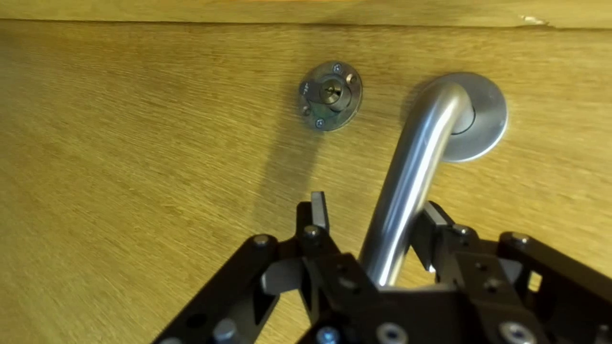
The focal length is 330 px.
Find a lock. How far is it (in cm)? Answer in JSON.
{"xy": [330, 85], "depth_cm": 20.6}
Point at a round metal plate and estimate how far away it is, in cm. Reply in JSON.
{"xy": [323, 120], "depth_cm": 22.4}
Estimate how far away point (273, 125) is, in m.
0.251
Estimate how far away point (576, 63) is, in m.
0.157
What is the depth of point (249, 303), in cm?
9.6
